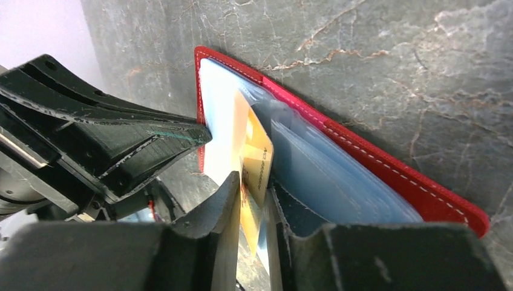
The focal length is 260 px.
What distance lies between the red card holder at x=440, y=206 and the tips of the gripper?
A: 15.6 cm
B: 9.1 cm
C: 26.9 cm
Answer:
B
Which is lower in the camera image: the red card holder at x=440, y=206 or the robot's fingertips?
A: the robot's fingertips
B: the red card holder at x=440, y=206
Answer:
B
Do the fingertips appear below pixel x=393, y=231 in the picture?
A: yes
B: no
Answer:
B
